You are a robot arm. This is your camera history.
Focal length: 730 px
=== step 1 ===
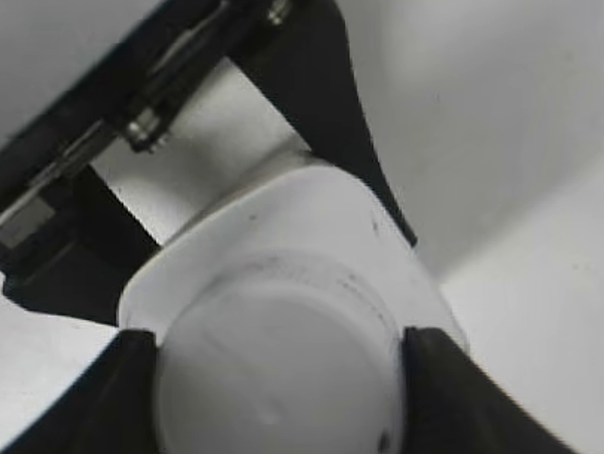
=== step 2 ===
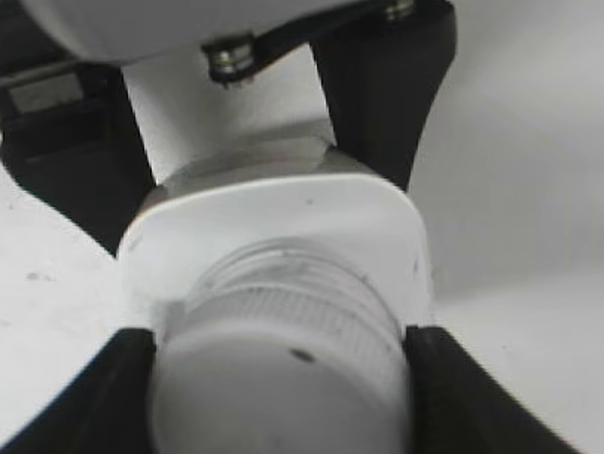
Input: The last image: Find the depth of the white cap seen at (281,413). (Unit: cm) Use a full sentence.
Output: The scene depth at the white cap seen at (281,413) is 9.7 centimetres.
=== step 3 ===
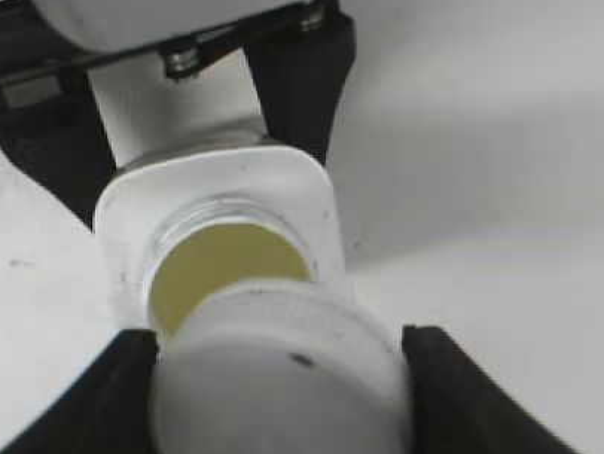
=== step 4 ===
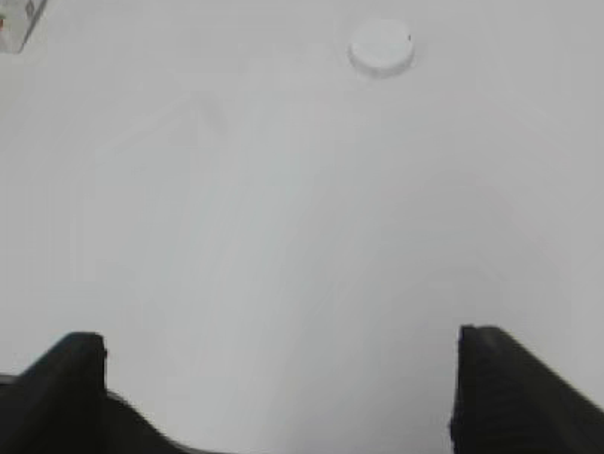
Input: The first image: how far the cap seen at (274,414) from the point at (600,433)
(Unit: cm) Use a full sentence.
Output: Measured in 3D, the distance from the cap seen at (274,414) to the point at (600,433) is 16.1 centimetres.
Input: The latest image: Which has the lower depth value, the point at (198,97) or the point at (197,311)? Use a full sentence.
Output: Measured from the camera, the closer of the point at (198,97) and the point at (197,311) is the point at (197,311).
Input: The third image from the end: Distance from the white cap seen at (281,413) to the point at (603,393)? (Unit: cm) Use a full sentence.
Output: Measured in 3D, the distance from the point at (603,393) to the white cap seen at (281,413) is 16.3 centimetres.
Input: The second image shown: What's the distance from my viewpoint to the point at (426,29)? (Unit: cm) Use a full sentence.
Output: Along the camera's viewing axis, the point at (426,29) is 13.9 centimetres out.
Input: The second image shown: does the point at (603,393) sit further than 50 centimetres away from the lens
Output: no
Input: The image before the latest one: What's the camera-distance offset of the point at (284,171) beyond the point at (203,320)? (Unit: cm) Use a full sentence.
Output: Compared with the point at (203,320), the point at (284,171) is farther from the lens by 5.6 centimetres.
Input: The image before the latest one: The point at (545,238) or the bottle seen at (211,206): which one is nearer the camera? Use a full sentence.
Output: Between the point at (545,238) and the bottle seen at (211,206), the one more in the foreground is the bottle seen at (211,206).
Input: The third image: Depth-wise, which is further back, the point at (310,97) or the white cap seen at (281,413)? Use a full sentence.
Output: Comparing the point at (310,97) with the white cap seen at (281,413), the object at greater depth is the point at (310,97).
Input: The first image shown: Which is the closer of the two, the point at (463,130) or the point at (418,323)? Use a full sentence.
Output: Of the point at (463,130) and the point at (418,323), nearest the camera position is the point at (418,323).
